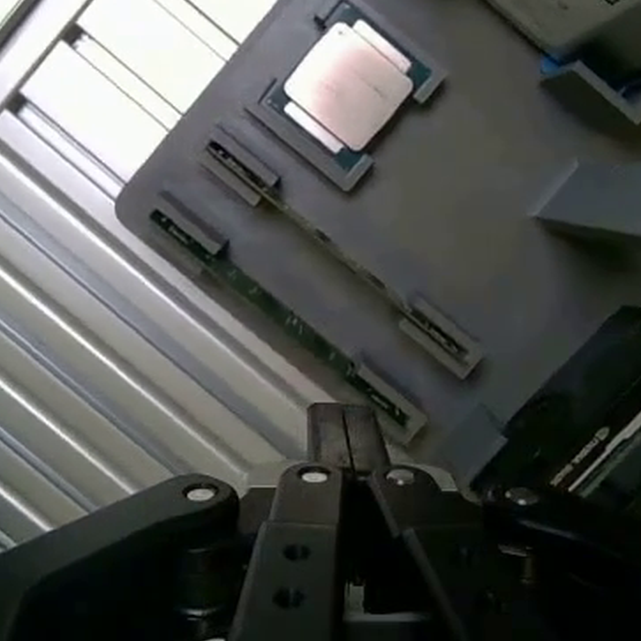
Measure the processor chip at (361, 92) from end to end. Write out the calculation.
True size ~ 4.2 cm
Opposite edges: (309, 51), (391, 116)
Size in the image = sqrt((391 - 309)**2 + (116 - 51)**2) = 105 px
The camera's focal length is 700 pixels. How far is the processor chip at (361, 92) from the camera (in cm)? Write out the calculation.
Depth = focal length * true size / size in the image = 700 * 4.2 / 105 = 28.0 cm
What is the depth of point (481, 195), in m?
0.30
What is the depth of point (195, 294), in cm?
31.1
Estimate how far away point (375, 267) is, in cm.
30.2
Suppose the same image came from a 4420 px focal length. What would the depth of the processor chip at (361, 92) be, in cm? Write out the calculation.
Depth = focal length * true size / size in the image = 4420 * 4.2 / 105 = 176.8 cm
